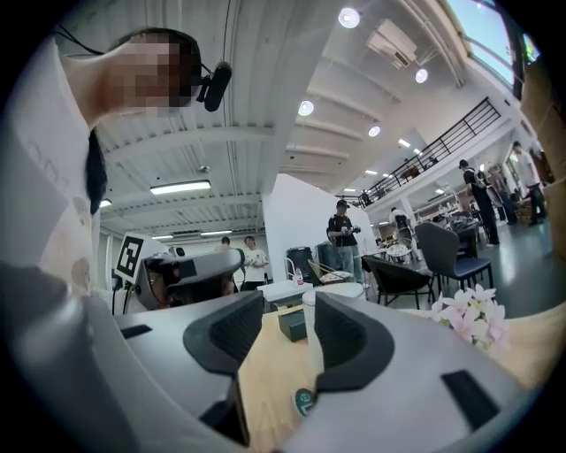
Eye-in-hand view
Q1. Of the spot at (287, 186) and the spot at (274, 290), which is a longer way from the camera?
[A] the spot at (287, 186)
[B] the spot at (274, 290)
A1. A

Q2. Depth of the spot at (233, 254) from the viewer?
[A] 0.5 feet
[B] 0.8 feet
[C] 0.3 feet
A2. A

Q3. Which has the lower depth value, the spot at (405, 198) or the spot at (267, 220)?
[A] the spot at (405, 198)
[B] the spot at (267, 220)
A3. B

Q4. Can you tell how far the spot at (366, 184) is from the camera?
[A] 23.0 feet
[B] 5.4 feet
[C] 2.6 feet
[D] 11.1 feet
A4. A

